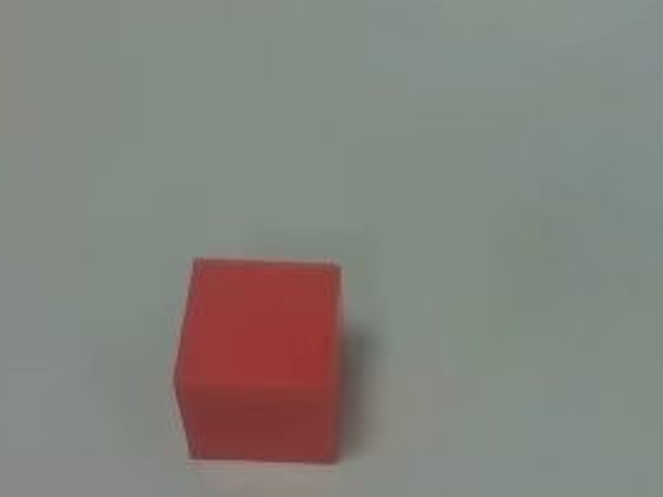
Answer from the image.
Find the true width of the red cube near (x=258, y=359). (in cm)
The red cube near (x=258, y=359): about 4.3 cm.
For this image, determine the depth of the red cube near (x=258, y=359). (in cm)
Close to 38.5 cm.
